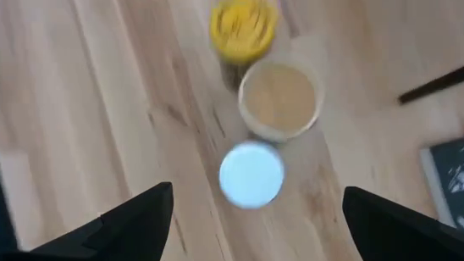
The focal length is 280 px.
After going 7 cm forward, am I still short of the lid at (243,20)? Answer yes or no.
Yes.
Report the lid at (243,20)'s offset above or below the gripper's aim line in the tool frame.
Up: 7.3 cm.
